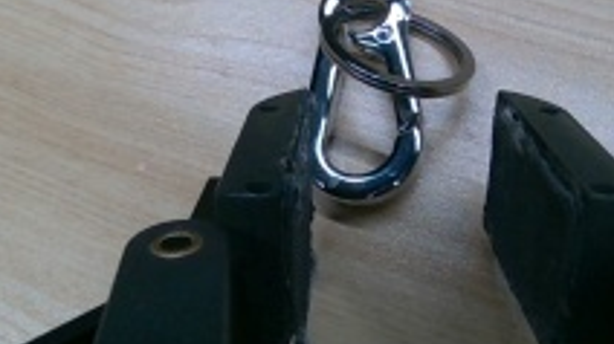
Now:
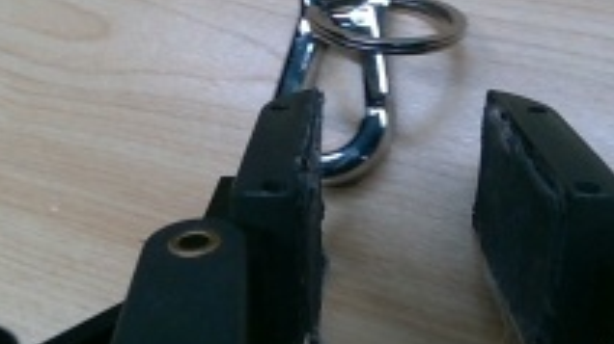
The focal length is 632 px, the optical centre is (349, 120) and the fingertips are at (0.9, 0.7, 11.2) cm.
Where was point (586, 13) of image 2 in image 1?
out of view
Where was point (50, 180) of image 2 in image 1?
[136, 139]
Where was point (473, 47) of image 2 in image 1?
[567, 42]
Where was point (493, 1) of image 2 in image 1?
out of view
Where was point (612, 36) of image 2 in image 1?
out of view
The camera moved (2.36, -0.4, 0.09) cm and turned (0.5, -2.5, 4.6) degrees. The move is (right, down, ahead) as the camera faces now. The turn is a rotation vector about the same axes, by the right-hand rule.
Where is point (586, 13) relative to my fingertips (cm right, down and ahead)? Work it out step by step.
Match in image 1: out of view, so can't triangulate
Depth by eye ~ 12.3 cm
Right of the camera = (x - centre x) * depth / focal length = (586 - 349) * 12.3 / 632 = 4.6 cm
Down from the camera = (y - centre y) * depth / focal length = (13 - 120) * 12.3 / 632 = -2.1 cm
Offset = (right, down, depth) - fingertips = (4.6, -2.1, 12.3) - (0.9, 0.7, 11.2) = (3.7, -2.8, 1.1) cm
Is that point where the fingertips would close? no
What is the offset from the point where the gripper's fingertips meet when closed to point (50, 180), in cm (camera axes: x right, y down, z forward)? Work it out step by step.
Match in image 1: (136, 139)
Lens distortion: small
Corrected for the turn = (136, 139) rotated by (-0.5, 2.5, -4.6) degrees = (169, 160)
Shift in x = 169 - 50 = 119 px
Pixels from centre = 169 - 349 = -180 px
Depth = (focal length * move right - pixels from centre * move ahead) / shift = (632 * 2.36 - (-180) * 0.09) / 119 = (1491.52 - (-16.2)) / 119 = 1507.72 / 119 = 12.7 cm
Right of the camera = (x - centre x) * depth / focal length = (50 - 349) * 12.7 / 632 = -6.0 cm
Down from the camera = (y - centre y) * depth / focal length = (180 - 120) * 12.7 / 632 = 1.2 cm
Offset = (right, down, depth) - fingertips = (-6.0, 1.2, 12.7) - (0.9, 0.7, 11.2) = (-6.9, 0.5, 1.5) cm
Is that point where the fingertips would close? no
